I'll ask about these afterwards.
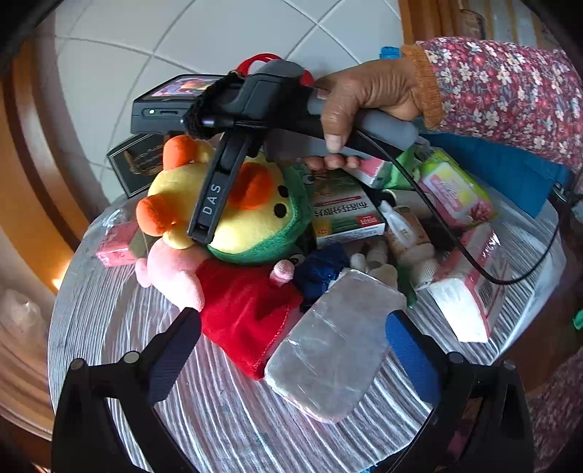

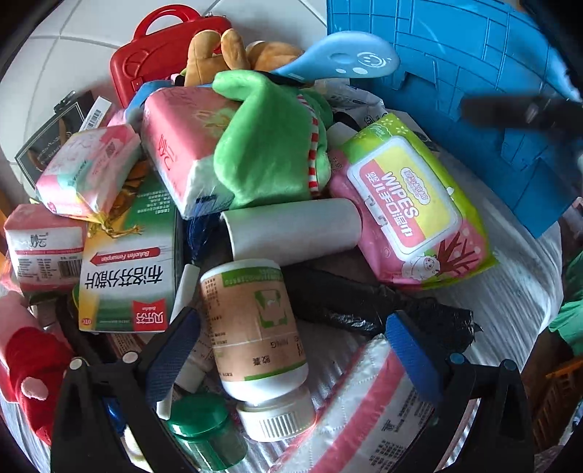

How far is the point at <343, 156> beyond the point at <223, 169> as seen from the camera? 80 millimeters
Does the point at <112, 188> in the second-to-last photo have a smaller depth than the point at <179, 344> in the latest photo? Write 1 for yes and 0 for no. 0
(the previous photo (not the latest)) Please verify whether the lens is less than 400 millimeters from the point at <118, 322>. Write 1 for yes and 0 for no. 1
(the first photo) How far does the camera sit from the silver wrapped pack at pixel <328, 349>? 103 millimeters
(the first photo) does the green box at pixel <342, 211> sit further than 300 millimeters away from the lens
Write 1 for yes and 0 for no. 0
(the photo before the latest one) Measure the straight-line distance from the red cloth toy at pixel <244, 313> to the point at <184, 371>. 111 millimeters
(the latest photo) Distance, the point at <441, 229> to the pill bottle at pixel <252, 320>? 144 millimeters
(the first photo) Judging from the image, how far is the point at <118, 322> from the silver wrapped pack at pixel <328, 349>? 296 millimeters
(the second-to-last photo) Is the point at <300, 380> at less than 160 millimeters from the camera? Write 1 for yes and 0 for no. 1
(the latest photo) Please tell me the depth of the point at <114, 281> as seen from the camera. 109 millimeters
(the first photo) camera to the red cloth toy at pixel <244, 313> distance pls 163 millimeters
